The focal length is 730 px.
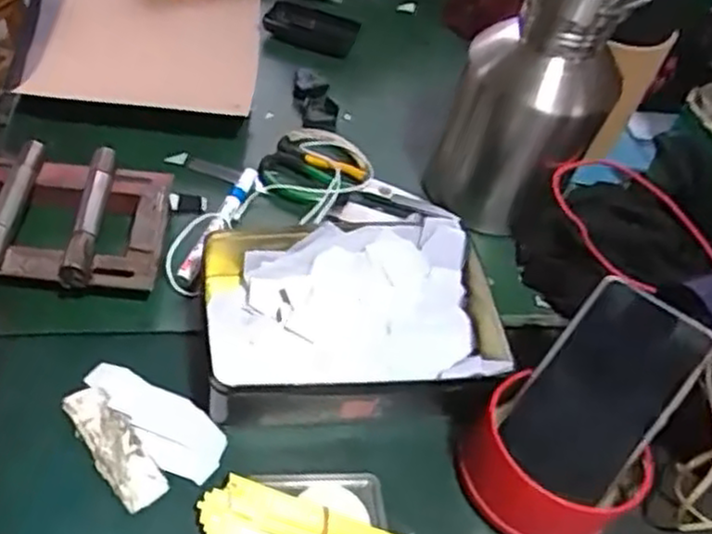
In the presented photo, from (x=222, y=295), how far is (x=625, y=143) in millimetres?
467

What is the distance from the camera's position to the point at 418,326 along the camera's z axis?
604 millimetres

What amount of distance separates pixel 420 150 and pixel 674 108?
29.5 centimetres

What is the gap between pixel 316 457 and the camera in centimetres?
55.1

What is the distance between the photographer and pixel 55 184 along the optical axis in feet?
2.071

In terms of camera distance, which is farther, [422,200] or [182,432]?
[422,200]

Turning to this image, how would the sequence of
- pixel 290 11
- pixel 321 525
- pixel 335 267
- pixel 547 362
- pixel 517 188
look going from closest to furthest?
1. pixel 321 525
2. pixel 547 362
3. pixel 335 267
4. pixel 517 188
5. pixel 290 11

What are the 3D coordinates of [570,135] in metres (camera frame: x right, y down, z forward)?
(0.167, -0.107, 0.631)

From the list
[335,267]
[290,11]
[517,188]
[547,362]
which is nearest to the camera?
[547,362]

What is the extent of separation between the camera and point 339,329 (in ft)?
1.918

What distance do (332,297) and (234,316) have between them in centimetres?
8.1

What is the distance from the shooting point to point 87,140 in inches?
29.06

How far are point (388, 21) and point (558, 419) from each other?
0.563 m

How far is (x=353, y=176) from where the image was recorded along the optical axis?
0.726 metres

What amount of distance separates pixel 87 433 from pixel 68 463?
1.04 inches

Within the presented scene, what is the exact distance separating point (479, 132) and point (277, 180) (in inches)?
7.49

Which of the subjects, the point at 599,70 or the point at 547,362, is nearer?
the point at 547,362

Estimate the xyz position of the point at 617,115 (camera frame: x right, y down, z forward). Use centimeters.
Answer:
(25.0, -15.1, 77.9)

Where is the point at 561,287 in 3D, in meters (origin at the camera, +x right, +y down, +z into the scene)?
(0.171, 0.016, 0.682)

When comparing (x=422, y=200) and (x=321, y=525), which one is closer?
(x=321, y=525)

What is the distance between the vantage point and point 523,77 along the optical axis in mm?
619

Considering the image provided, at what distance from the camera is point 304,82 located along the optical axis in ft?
2.642

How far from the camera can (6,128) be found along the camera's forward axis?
706 millimetres
